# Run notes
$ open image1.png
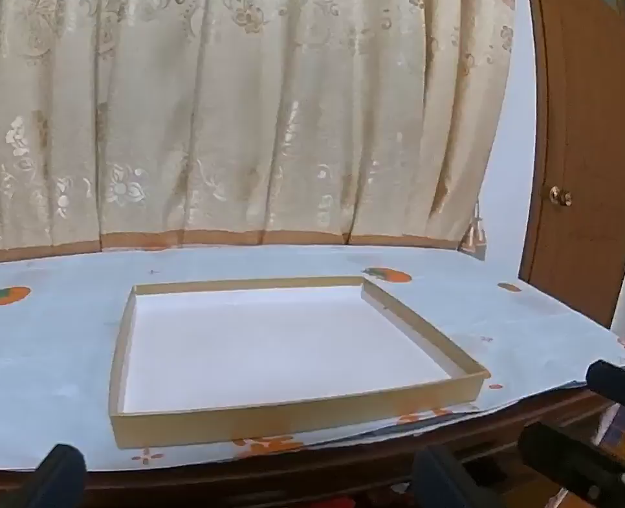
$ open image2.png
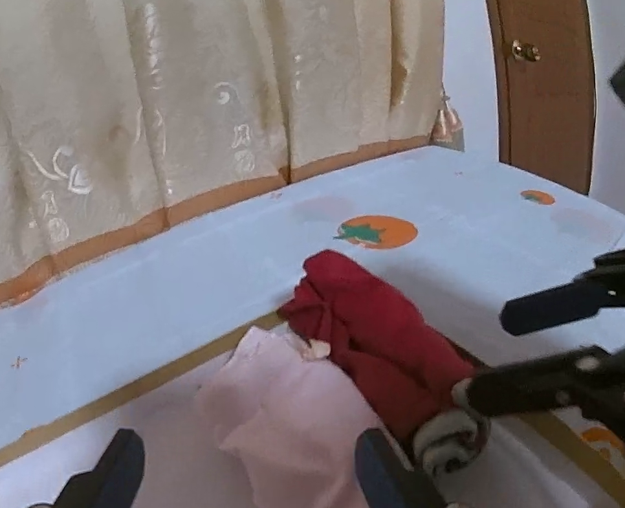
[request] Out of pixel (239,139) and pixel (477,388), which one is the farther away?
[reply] pixel (239,139)
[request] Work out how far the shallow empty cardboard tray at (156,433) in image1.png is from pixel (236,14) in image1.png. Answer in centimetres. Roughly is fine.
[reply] 71 centimeters
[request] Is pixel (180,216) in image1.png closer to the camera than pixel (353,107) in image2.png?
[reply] no
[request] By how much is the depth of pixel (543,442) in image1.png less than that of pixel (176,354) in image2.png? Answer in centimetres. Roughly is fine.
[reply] 17 centimeters
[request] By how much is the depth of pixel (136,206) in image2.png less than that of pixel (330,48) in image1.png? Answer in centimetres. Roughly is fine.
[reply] 24 centimeters
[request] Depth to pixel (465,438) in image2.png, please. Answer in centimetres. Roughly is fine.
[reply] 15 centimeters
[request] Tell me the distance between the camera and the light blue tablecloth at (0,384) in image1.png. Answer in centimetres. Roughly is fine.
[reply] 26 centimeters
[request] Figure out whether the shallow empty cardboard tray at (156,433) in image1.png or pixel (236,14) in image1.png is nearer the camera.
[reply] the shallow empty cardboard tray at (156,433) in image1.png
